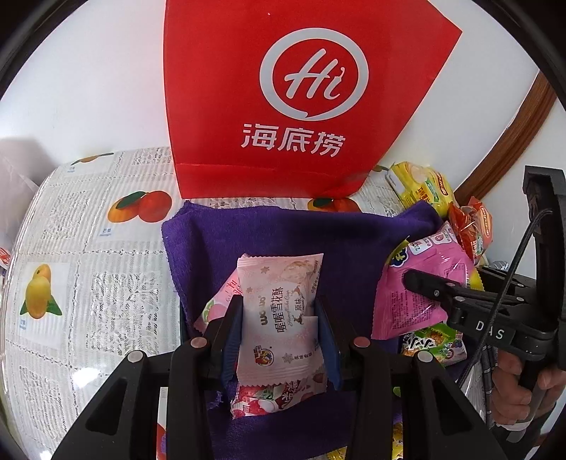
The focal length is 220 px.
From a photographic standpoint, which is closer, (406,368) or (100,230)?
(406,368)

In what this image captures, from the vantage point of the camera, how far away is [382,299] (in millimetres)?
176

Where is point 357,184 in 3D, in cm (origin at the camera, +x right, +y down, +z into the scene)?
(9.9, -7.6, 25.4)

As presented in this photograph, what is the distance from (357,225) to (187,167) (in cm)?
18.5

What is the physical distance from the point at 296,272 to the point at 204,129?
5.40 inches

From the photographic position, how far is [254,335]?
0.342 ft

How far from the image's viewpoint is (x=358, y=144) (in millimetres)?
189

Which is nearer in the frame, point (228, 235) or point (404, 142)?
point (228, 235)

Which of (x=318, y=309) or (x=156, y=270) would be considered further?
(x=156, y=270)

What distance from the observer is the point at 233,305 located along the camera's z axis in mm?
104

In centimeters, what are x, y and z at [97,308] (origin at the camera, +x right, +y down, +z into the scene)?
(-16.7, 5.8, 14.2)

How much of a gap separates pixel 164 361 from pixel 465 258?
0.220 m

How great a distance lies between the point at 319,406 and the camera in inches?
5.61

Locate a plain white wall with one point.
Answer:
[88, 70]

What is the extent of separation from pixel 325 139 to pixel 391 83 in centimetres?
8.3

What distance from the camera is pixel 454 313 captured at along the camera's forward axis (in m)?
0.091

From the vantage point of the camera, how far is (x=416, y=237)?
25.1 centimetres

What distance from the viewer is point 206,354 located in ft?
0.234
